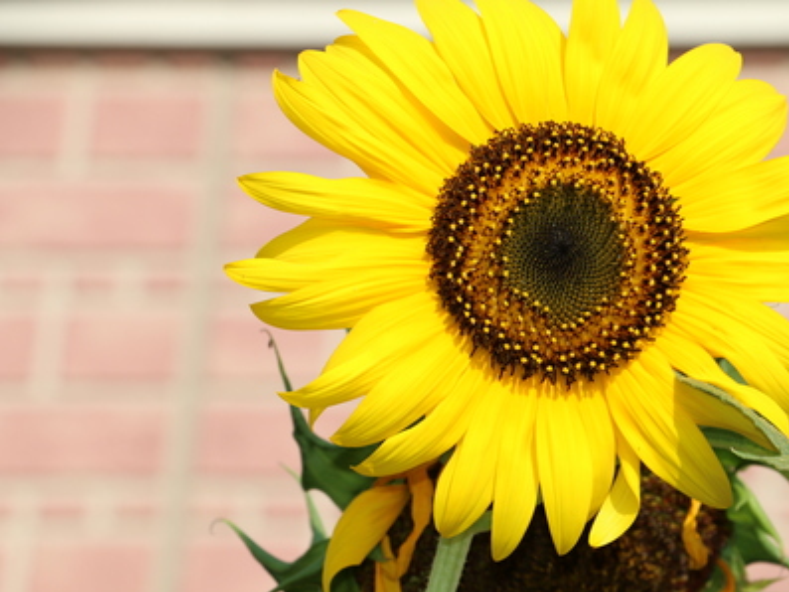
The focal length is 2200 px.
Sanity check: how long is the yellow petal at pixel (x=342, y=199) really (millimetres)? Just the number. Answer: 66
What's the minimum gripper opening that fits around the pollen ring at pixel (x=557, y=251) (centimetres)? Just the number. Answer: 8.9
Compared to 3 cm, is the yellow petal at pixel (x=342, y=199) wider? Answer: No.
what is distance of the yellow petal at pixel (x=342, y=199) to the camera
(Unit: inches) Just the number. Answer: 29.6
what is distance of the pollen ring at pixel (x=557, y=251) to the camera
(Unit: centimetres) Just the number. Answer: 78.0
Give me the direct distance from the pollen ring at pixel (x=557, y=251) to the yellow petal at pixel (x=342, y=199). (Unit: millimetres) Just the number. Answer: 81
